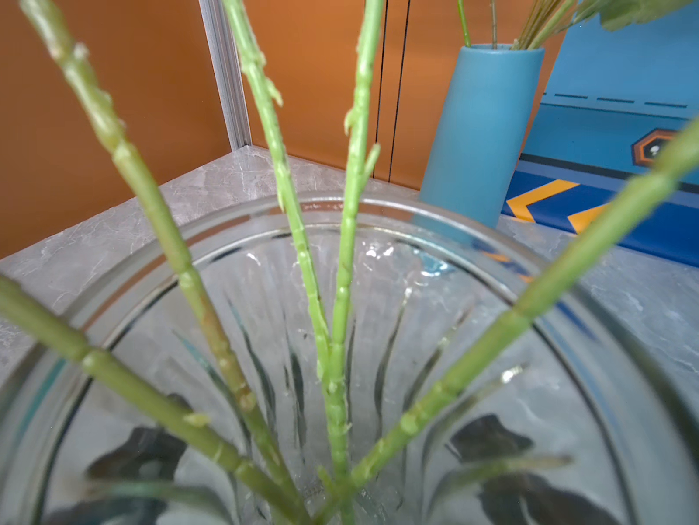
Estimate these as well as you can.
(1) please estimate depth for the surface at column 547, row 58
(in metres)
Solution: 0.396 m
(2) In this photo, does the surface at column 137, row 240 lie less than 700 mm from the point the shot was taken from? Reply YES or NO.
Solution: YES
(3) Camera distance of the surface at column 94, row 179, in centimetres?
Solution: 50.3 cm
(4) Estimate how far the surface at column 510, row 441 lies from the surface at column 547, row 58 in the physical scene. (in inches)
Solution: 18.6 in
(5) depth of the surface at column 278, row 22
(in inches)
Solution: 21.3 in
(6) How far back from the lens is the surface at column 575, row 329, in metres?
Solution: 0.096 m
